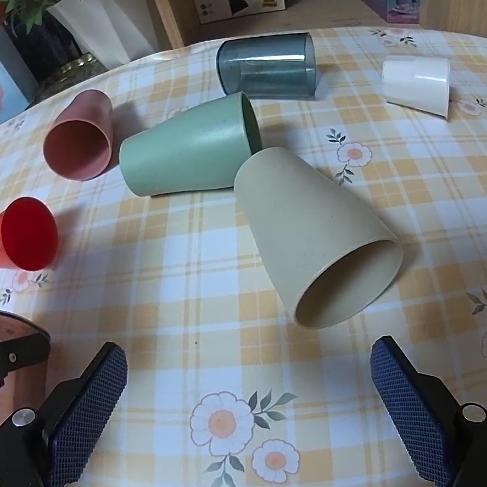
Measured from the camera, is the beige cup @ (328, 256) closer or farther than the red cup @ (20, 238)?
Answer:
Closer.
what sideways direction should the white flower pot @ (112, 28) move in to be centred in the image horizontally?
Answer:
Right.
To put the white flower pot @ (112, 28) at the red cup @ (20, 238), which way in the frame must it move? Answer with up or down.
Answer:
Down.
